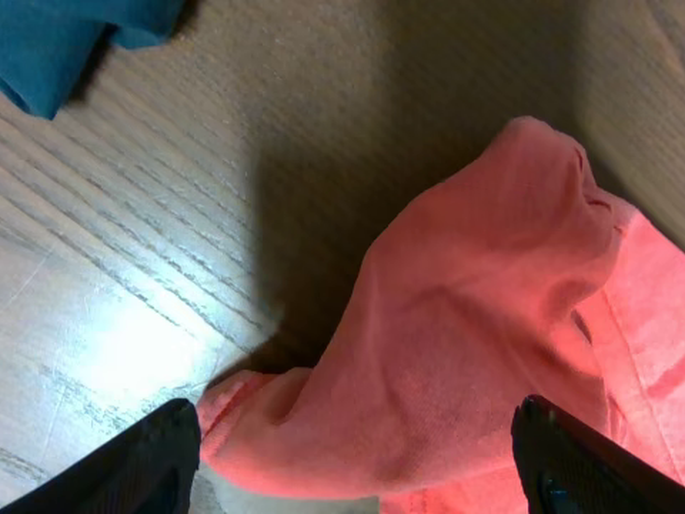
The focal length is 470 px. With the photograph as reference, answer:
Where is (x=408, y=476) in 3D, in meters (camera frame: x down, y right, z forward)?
(0.064, 0.019, 0.134)

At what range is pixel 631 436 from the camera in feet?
0.581

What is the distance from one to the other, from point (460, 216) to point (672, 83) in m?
0.114

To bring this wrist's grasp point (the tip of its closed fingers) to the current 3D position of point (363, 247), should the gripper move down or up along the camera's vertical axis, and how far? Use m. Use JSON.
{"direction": "up", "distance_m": 0.037}

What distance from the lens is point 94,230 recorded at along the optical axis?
0.509 feet

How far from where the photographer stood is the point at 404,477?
0.134 m

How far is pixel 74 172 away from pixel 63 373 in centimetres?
6.9

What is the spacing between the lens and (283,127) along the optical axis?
0.157 meters

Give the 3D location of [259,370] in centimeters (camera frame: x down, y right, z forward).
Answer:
(4.1, -3.0, 17.0)

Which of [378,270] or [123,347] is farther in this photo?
[123,347]

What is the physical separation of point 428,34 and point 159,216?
0.110 meters

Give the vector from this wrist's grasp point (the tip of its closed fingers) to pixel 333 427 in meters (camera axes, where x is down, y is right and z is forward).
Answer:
(0.016, -0.005, 0.040)

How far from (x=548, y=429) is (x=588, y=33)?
0.149 metres

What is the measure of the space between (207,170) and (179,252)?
2.9cm

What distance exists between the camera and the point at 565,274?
13.8 cm

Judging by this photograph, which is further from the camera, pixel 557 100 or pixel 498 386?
pixel 557 100

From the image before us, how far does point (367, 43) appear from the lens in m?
0.156

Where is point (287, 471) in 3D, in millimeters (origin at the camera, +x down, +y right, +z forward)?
(64, -16, 137)

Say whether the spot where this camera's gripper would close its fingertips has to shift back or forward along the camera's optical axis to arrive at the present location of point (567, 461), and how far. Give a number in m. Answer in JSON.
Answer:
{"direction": "back", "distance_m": 0.021}

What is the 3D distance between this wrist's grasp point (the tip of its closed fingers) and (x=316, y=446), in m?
0.047

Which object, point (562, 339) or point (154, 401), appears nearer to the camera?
point (562, 339)

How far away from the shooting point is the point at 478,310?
0.452ft

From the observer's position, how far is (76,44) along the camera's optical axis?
128 mm

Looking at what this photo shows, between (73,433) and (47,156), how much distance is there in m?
0.096

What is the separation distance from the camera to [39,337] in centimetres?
15.9
